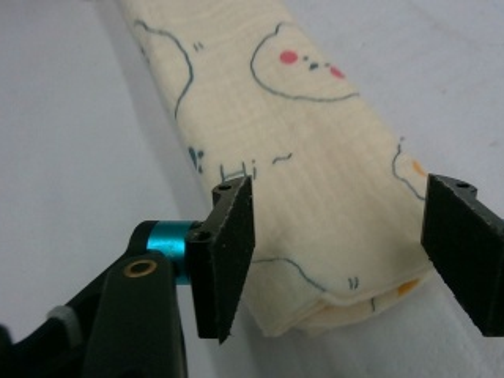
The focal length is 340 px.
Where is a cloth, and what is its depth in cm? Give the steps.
Position in the image: (274, 118)
Edges: (201, 177), (368, 106)
Apparent size = sqrt((368 - 201)^2 + (177 - 106)^2) = 181 px
Actual size ≈ 6.4 cm
Depth = focal length * actual size / apparent size = 340 * 6.4 / 181 = 12.0 cm
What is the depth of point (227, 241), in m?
0.073
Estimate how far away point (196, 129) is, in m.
0.125
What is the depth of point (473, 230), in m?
0.074
